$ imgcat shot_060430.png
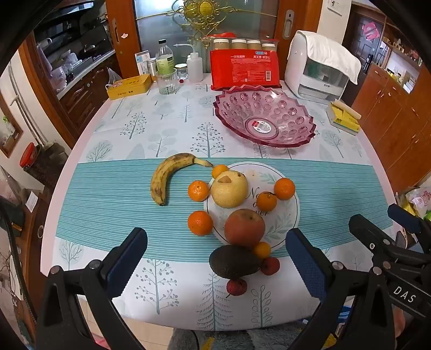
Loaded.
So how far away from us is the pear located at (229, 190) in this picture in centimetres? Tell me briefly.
Depth: 28.4 cm.

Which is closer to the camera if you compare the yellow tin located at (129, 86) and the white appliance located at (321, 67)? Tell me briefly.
the white appliance

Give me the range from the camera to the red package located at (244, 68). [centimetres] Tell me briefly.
Around 49.0 cm.

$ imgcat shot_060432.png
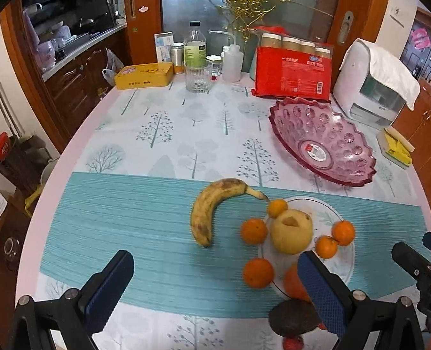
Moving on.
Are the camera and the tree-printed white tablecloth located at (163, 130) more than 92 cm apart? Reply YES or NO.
NO.

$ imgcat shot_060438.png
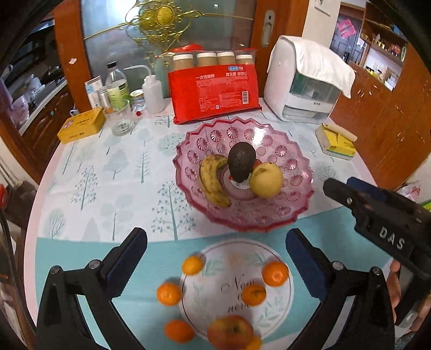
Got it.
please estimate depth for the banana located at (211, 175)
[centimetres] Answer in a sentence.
That's 29.3 cm.

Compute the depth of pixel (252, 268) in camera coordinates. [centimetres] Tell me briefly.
Close to 26.0 cm.

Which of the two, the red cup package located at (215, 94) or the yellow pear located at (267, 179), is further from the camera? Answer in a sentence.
The red cup package lies farther out.

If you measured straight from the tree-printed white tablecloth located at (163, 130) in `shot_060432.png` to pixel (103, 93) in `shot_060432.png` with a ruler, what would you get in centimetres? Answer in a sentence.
They're about 150.3 cm apart.

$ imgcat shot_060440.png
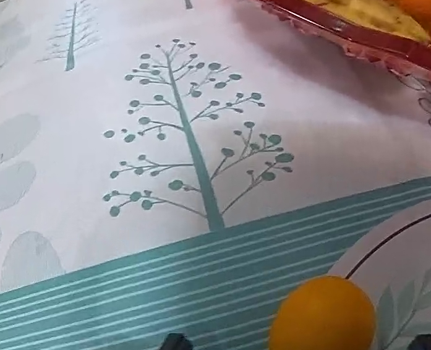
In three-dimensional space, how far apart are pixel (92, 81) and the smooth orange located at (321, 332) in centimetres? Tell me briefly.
Around 18.4 cm, point to point.

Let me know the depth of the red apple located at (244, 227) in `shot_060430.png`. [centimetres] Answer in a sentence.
The depth is 24.9 cm.

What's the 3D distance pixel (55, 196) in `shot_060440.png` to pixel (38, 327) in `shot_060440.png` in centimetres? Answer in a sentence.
It comes to 6.1 cm.

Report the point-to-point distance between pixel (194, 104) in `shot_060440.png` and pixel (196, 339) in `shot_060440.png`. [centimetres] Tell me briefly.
Best guess: 11.2 cm.

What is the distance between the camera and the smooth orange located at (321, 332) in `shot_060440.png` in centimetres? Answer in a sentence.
The camera is 9.8 cm from the smooth orange located at (321, 332) in `shot_060440.png`.

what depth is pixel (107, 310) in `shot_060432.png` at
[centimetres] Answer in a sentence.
I'd estimate 6.6 cm.

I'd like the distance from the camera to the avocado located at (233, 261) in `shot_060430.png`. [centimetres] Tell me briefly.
Roughly 22.3 cm from the viewpoint.

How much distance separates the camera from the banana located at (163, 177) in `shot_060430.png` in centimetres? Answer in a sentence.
The camera is 32.8 cm from the banana located at (163, 177) in `shot_060430.png`.

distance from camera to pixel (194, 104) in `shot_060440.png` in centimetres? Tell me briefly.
Estimated at 18.9 cm.

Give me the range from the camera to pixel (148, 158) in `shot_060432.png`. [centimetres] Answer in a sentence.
It's 38.8 cm away.

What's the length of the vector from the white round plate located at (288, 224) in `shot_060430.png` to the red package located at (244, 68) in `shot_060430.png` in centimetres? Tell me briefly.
Best guess: 52.9 cm.

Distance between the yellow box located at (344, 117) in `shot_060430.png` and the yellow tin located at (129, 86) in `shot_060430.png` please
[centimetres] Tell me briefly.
About 84.3 cm apart.

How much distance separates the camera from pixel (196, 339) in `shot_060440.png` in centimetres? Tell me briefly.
12.8 cm, roughly.

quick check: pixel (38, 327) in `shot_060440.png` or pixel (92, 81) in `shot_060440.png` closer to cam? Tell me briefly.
Pixel (38, 327) in `shot_060440.png`.

